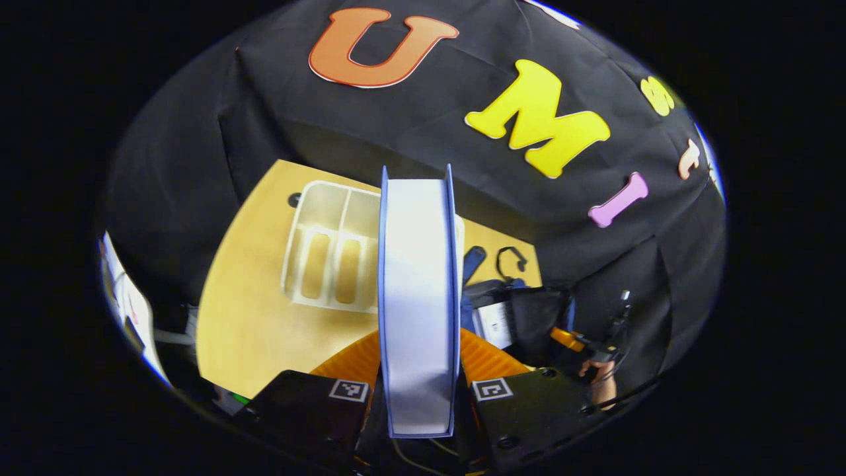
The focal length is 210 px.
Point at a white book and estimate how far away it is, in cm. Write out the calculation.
Pixel: (418, 263)
Edges: (379, 303), (459, 300)
Size in pixels = √((459 − 379)² + (303 − 300)²) = 80 px
Real size ≈ 4.4 cm
Depth = focal length × real size ÷ size in pixels = 210 × 4.4 ÷ 80 = 11.6 cm
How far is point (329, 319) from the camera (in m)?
0.379
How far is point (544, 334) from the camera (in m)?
0.408
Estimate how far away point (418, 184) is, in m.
0.130
